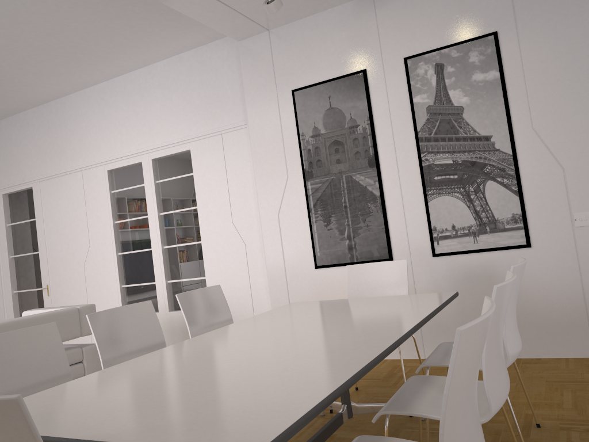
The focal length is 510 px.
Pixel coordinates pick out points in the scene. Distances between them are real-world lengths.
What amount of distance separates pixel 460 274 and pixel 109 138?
457cm

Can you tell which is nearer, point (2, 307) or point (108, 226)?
point (108, 226)

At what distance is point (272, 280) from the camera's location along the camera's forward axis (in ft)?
17.0

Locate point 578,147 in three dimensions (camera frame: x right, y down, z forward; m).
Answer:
(2.18, -0.48, 3.91)

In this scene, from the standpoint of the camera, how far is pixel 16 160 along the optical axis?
24.2ft

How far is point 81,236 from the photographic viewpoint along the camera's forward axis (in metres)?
6.74

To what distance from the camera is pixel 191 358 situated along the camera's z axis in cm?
222

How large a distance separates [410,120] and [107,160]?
392cm

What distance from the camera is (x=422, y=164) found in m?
4.45

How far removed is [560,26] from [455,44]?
0.79m

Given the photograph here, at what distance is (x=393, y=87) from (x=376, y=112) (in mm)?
264

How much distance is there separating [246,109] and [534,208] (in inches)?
119

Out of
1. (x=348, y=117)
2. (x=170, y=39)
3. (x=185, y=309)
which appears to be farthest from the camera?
(x=170, y=39)

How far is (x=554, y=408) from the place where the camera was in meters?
2.99

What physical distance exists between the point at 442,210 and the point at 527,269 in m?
0.81

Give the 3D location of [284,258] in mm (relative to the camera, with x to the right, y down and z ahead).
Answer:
(-101, 481, 5133)

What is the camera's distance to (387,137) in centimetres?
462

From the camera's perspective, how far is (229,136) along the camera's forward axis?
562cm

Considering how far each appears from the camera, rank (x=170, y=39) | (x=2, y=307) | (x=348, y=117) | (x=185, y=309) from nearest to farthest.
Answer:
(x=185, y=309)
(x=348, y=117)
(x=170, y=39)
(x=2, y=307)

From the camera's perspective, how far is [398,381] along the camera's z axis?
12.9ft

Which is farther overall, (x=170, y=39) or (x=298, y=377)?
(x=170, y=39)

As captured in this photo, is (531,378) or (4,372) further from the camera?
(531,378)

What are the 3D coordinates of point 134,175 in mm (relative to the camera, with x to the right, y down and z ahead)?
(-1995, -429, 6352)
